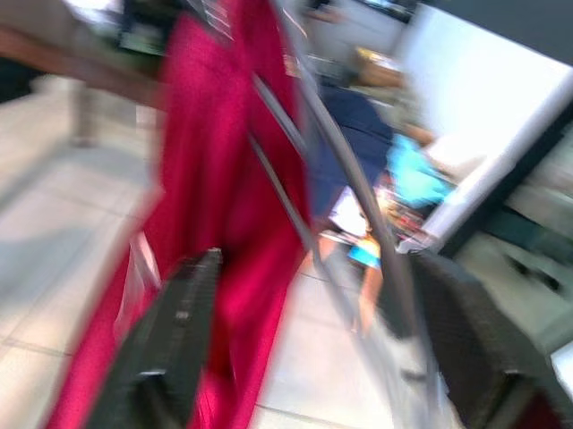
> Depth reading at the point at column 458, row 320? Write numbers in words.
eight centimetres
> From the camera's point of view, how much farther is the point at column 424, row 270 than the point at column 157, row 399? Write numbers in words.
three centimetres
> So is the point at column 134, row 39 further from the camera than 100 centimetres, would you say?
no
> What distance separates the point at column 516, row 399 from the camera? Write numbers in words.
seven centimetres
> please estimate depth for the point at column 178, row 290
Write numbers in words.
nine centimetres
> What's the distance to the point at column 406, row 193 from the camera position? Write numbers in words.
ninety-four centimetres
